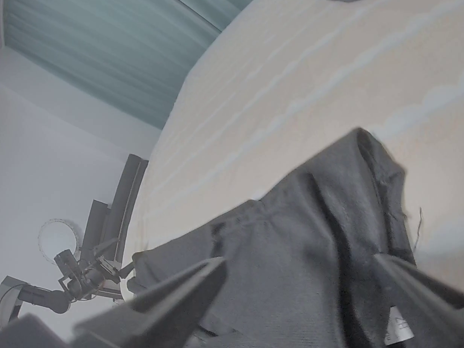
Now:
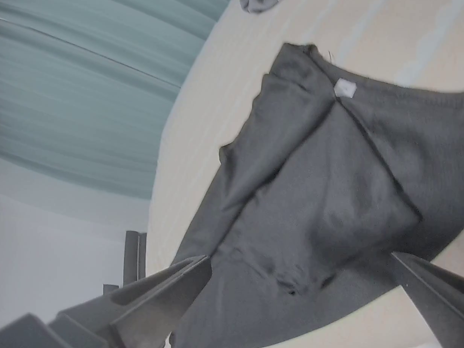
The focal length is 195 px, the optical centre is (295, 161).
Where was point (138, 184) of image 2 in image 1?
[153, 110]
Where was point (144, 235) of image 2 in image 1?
[145, 162]
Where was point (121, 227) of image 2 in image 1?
[125, 149]
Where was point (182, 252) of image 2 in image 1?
[157, 258]
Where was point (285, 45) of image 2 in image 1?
[351, 135]
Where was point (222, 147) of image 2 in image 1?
[209, 224]
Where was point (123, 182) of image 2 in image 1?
[139, 105]
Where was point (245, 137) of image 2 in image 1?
[240, 235]
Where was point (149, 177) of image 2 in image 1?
[166, 108]
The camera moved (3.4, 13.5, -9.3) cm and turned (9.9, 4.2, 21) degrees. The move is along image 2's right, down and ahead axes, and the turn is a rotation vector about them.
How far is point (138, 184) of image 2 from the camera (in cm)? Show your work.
Same point in image 1: (153, 110)
Lens distortion: too large to triangulate
Depth by eye ≈ 198.9 cm
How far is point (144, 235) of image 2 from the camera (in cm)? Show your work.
Same point in image 1: (145, 162)
Lens distortion: too large to triangulate
Depth by eye ≈ 187.2 cm
